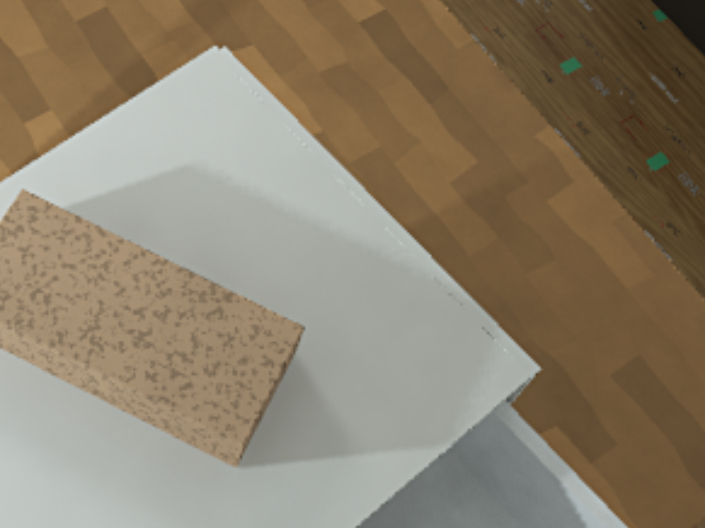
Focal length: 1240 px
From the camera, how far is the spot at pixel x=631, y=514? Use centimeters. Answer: 93.9 cm
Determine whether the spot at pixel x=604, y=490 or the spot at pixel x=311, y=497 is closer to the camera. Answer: the spot at pixel x=311, y=497
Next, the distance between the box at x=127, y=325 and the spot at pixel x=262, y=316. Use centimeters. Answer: 5.6 cm
